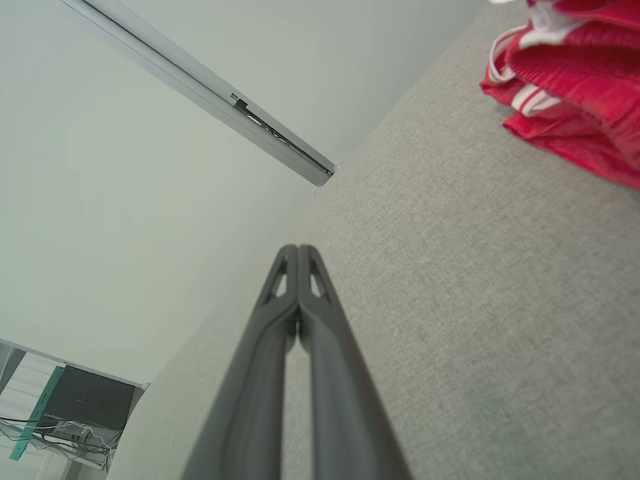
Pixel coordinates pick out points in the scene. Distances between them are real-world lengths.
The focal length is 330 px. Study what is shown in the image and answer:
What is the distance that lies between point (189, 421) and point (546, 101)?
43.3 centimetres

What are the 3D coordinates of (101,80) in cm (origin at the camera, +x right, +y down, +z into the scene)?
(-40.6, -29.8, 57.1)

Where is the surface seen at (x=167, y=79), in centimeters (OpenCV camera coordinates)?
(-28.3, -30.0, 58.3)

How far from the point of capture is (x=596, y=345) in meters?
0.129

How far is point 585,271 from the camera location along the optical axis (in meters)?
0.143

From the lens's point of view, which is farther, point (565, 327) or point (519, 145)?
point (519, 145)

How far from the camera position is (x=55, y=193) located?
681 mm

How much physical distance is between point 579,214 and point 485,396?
95 mm

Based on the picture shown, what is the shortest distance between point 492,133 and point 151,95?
2.002 ft

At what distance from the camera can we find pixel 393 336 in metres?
0.201

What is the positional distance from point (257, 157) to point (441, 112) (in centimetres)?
47.3

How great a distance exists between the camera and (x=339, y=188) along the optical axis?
37.6 centimetres

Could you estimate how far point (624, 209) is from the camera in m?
0.142

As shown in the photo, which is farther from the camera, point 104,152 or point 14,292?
point 14,292

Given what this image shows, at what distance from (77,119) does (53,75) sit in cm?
8.2

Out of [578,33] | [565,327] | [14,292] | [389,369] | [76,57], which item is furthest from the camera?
[14,292]

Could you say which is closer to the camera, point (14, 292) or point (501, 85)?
point (501, 85)

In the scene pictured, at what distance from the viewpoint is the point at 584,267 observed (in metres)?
0.144

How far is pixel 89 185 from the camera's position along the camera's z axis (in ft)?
2.225

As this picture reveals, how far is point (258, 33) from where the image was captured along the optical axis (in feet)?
1.826

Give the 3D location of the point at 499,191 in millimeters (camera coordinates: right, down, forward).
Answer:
(104, -28, 195)

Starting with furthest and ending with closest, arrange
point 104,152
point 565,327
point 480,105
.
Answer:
1. point 104,152
2. point 480,105
3. point 565,327

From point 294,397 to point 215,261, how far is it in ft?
2.110
